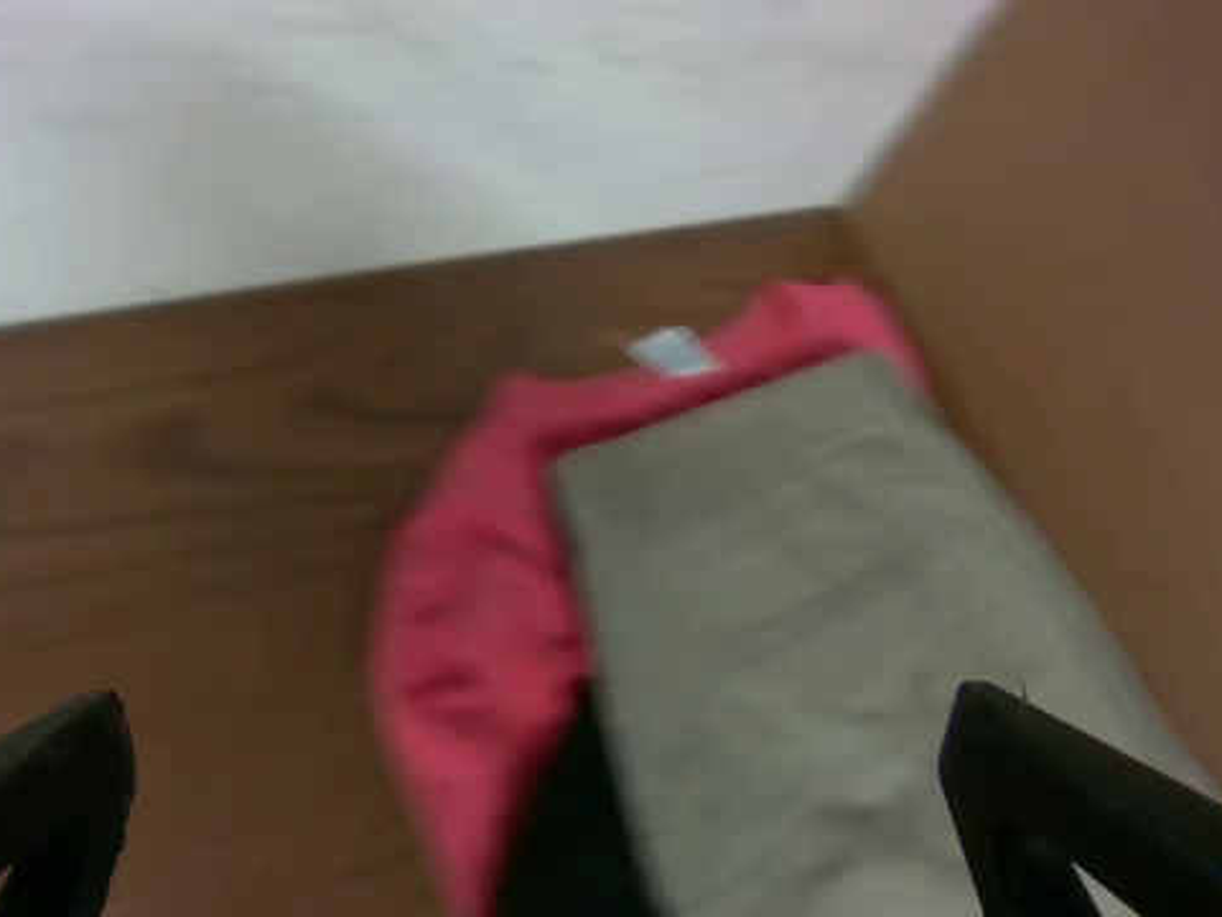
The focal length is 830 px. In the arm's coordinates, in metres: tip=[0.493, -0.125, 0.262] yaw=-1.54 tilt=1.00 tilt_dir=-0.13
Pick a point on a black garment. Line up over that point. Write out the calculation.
Black garment: at (574, 877)
Going straight down, the gripper lands at: (362, 895)
Offset right in the picture: about 0.083 m
Offset up in the picture: about 0.008 m
Picture right, in the arm's axes = (cos(yaw), sin(yaw)) = (cos(-1.54), sin(-1.54)) = (0.031, -1.000)
Picture up, in the arm's axes = (-sin(yaw), cos(yaw)) = (1.000, 0.031)
Move = offset right * picture right + offset up * picture up = 0.083 * (0.031, -1.000) + 0.008 * (1.000, 0.031) = (0.011, -0.083) m
New position = tip + move = (0.493, -0.125) + (0.011, -0.083) = (0.504, -0.208) m
Distance to move = sqrt(0.011^2 + (-0.083)^2) = 0.084 m
Lined up before the move (within 0.02 m)? 0.084 >= 0.02, so no
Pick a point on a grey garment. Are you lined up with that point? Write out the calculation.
Grey garment: at (823, 576)
Going straight down, the gripper lands at: (362, 895)
Offset right in the picture: about 0.205 m
Offset up in the picture: about 0.143 m
Picture right, in the arm's axes = (cos(yaw), sin(yaw)) = (cos(-1.54), sin(-1.54)) = (0.031, -1.000)
Picture up, in the arm's axes = (-sin(yaw), cos(yaw)) = (1.000, 0.031)
Move = offset right * picture right + offset up * picture up = 0.205 * (0.031, -1.000) + 0.143 * (1.000, 0.031) = (0.149, -0.201) m
New position = tip + move = (0.493, -0.125) + (0.149, -0.201) = (0.642, -0.326) m
Distance to move = sqrt(0.149^2 + (-0.201)^2) = 0.250 m
Lined up (within 0.02 m)? 0.250 >= 0.02, so no
